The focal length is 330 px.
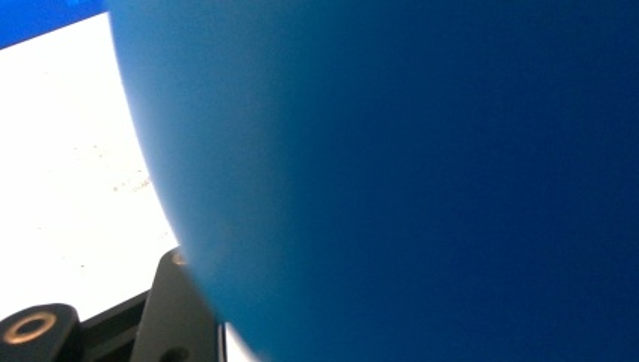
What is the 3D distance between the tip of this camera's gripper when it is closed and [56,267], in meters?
0.162

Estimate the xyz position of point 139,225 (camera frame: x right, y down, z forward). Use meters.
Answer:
(-0.103, 0.026, 0.187)

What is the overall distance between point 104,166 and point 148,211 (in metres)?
0.055

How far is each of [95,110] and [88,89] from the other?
0.033m

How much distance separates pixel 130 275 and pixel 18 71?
10.03 inches

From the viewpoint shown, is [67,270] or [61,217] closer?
[67,270]

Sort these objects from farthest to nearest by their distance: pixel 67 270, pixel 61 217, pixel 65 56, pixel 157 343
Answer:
pixel 65 56
pixel 61 217
pixel 67 270
pixel 157 343

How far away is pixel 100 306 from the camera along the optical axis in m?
0.157

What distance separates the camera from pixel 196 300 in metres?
0.072

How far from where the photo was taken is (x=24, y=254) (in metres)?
0.175

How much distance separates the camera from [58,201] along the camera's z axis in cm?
19.7

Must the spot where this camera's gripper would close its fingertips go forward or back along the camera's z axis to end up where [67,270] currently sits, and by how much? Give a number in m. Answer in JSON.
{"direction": "forward", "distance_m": 0.056}

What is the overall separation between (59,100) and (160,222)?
0.166 metres

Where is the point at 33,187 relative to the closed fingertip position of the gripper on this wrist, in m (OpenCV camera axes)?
(-0.188, -0.002, 0.092)

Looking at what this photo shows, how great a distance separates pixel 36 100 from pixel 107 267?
0.610ft

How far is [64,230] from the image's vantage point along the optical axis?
184 mm

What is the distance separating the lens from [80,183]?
0.207m

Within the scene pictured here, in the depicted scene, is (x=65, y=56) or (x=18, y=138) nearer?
(x=18, y=138)

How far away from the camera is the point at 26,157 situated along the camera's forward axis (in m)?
0.221

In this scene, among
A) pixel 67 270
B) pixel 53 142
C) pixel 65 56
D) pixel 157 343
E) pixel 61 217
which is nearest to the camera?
pixel 157 343

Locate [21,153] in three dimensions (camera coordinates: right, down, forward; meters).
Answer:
(-0.205, -0.019, 0.224)

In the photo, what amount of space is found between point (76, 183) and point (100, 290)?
83mm

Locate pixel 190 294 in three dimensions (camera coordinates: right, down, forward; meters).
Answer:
(-0.029, 0.026, 0.074)

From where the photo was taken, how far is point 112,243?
0.179 meters

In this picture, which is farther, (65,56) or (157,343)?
(65,56)

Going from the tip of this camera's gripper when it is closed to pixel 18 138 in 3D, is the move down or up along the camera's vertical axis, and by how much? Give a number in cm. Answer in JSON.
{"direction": "up", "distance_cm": 3.7}

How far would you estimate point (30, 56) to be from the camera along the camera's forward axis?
0.306 m
